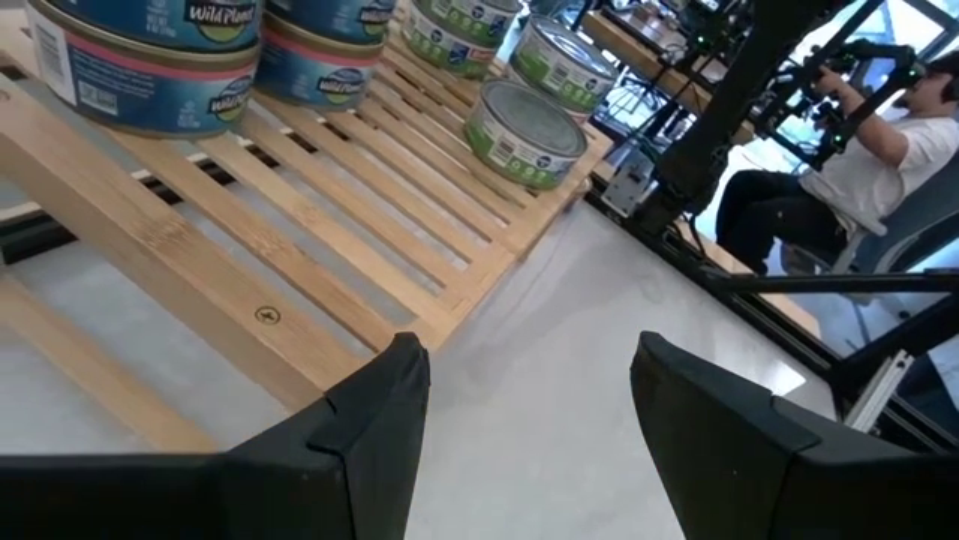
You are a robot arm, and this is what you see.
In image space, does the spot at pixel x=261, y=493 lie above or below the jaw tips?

below

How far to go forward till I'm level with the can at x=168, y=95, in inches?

4.4

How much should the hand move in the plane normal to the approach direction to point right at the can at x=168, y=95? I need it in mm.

left by 139, up by 57

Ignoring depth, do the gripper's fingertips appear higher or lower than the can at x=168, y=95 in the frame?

lower

